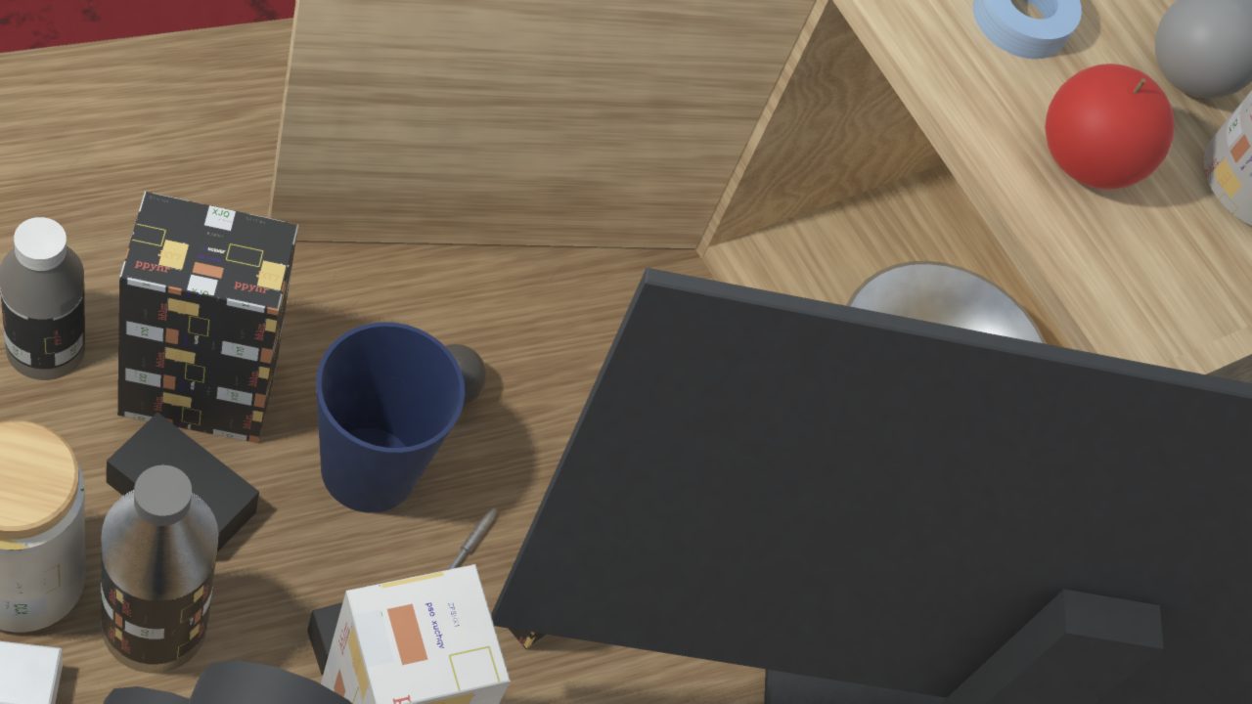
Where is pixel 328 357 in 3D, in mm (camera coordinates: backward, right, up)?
(-1173, -182, -3)

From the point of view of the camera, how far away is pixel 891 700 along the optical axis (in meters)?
1.262

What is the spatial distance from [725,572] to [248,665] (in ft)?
0.914

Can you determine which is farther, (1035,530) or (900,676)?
(900,676)

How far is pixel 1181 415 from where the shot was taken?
858 millimetres

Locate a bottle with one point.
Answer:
(43, 301)

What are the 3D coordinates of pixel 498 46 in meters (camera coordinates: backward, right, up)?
(-1.180, -0.079, 0.188)

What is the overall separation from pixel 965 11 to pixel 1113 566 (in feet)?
1.200

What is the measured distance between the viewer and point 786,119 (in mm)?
1286

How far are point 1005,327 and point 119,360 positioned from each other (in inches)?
24.65

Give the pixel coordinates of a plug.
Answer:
(474,536)

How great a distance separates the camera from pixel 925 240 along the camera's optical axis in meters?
1.455

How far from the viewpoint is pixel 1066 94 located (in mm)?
1085

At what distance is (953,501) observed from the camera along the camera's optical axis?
94.4 centimetres

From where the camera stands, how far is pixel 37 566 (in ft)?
3.546

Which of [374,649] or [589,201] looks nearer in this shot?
[374,649]

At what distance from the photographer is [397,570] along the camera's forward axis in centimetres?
123.8

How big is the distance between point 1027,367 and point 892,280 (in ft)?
1.824
